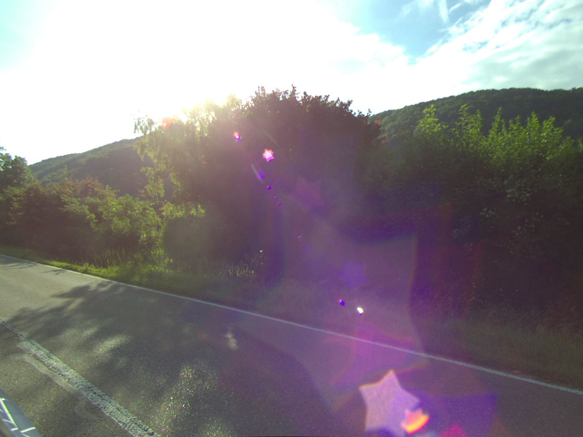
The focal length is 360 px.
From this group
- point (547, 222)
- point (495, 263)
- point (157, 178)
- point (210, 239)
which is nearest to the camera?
point (547, 222)

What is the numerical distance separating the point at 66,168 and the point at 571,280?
27.4 metres

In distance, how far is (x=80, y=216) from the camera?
63.1 feet

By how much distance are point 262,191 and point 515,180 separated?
20.5 feet

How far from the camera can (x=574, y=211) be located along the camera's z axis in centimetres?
716

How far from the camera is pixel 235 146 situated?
1215 cm

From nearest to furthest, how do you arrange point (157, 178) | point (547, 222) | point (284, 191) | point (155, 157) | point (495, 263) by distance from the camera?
point (547, 222)
point (495, 263)
point (284, 191)
point (155, 157)
point (157, 178)

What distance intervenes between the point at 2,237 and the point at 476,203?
137 feet

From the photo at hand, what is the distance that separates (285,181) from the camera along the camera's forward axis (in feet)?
40.2

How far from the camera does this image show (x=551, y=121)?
23.9ft

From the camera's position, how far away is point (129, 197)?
72.6 feet

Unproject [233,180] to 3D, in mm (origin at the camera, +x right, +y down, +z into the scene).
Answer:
(-1780, -1140, 11142)

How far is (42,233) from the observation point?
2446 centimetres

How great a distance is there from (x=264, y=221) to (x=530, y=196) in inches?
274

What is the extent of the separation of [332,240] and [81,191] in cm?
1931

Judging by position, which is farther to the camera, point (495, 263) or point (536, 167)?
point (495, 263)

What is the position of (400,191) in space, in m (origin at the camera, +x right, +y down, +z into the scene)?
(2.57, -0.62, 8.62)

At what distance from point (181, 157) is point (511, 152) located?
13.3m

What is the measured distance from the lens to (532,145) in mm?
7116

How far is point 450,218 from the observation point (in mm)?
8119

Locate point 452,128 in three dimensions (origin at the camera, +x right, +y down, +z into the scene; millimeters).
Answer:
(3707, -2033, 8445)

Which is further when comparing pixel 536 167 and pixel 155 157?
pixel 155 157

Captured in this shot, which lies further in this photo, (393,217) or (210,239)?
(210,239)
